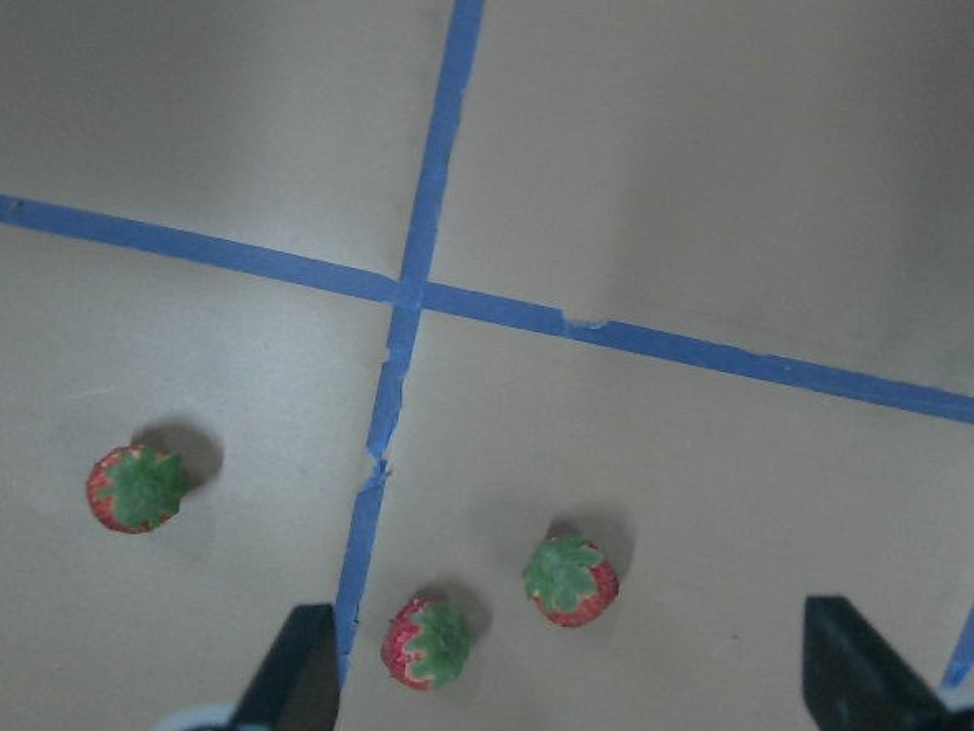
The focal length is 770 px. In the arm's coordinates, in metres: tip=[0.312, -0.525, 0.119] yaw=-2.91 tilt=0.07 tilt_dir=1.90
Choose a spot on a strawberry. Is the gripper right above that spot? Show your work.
Strawberry: pixel (134, 487)
Going straight down, the gripper lands at: (541, 441)
Offset right in the image: about -0.136 m
Offset up in the image: about -0.003 m
Image right, in the arm's axes = (cos(yaw), sin(yaw)) = (cos(-2.91), sin(-2.91)) = (-0.973, -0.230)
Image up, in the arm's axes = (-sin(yaw), cos(yaw)) = (0.230, -0.973)
Move = offset right * image right + offset up * image up = -0.136 * (-0.973, -0.230) + (-0.003) * (0.230, -0.973) = (0.132, 0.034) m
New position = tip + move = (0.312, -0.525) + (0.132, 0.034) = (0.444, -0.491) m
Distance to move = sqrt(0.132^2 + 0.034^2) = 0.136 m
Lined up (within 0.02 m)? 0.136 >= 0.02, so no
